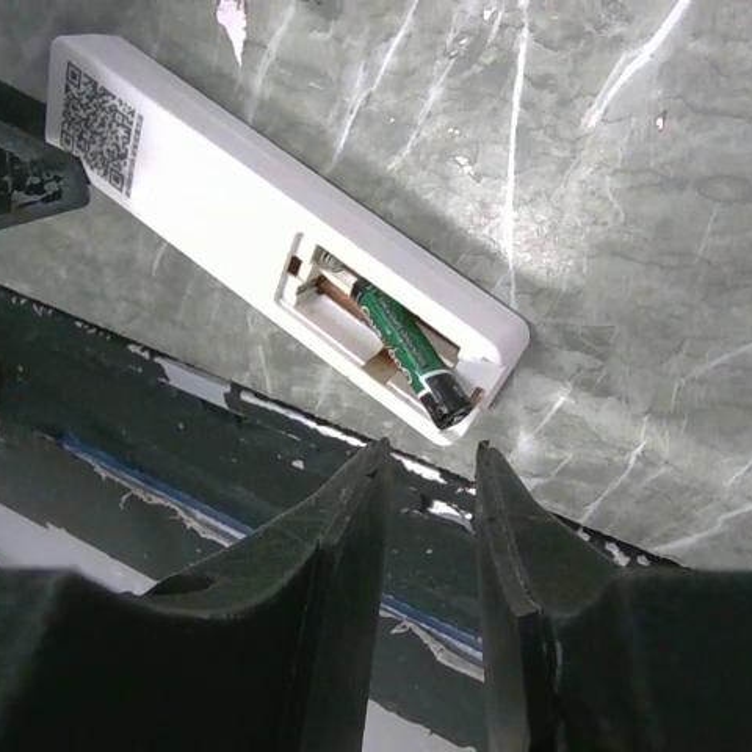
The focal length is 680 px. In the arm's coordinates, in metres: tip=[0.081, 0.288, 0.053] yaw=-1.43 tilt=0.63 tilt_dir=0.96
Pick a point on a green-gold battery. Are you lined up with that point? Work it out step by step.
Green-gold battery: pixel (433, 383)
Spot straight below the gripper: (465, 425)
Gap right in the picture ≈ -0.008 m
Gap up in the picture ≈ 0.010 m
Picture right, in the arm's axes = (cos(yaw), sin(yaw)) = (cos(-1.43), sin(-1.43)) = (0.140, -0.990)
Picture up, in the arm's axes = (-sin(yaw), cos(yaw)) = (0.990, 0.140)
Move = gap right × picture right + gap up × picture up = -0.008 × (0.140, -0.990) + 0.010 × (0.990, 0.140) = (0.009, 0.009) m
Goal = tip + move = (0.081, 0.288) + (0.009, 0.009) = (0.090, 0.297) m
Distance to move = √(0.009² + 0.009²) = 0.013 m
Lined up (within 0.02 m)? 0.013 < 0.02, so yes
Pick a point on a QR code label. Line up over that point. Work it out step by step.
QR code label: pixel (101, 121)
Spot straight below the gripper: (465, 425)
Gap right in the picture ≈ -0.111 m
Gap up in the picture ≈ 0.064 m
Picture right, in the arm's axes = (cos(yaw), sin(yaw)) = (cos(-1.43), sin(-1.43)) = (0.140, -0.990)
Picture up, in the arm's axes = (-sin(yaw), cos(yaw)) = (0.990, 0.140)
Move = gap right × picture right + gap up × picture up = -0.111 × (0.140, -0.990) + 0.064 × (0.990, 0.140) = (0.048, 0.119) m
Goal = tip + move = (0.081, 0.288) + (0.048, 0.119) = (0.129, 0.407) m
Distance to move = √(0.048² + 0.119²) = 0.128 m
Lined up before moving (within 0.02 m)? 0.128 ≥ 0.02, so no
